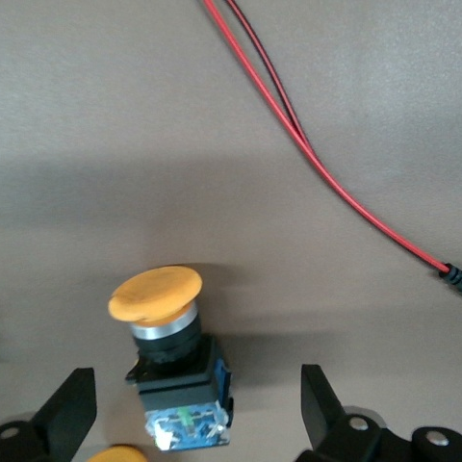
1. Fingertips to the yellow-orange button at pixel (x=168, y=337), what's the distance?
0.032 metres
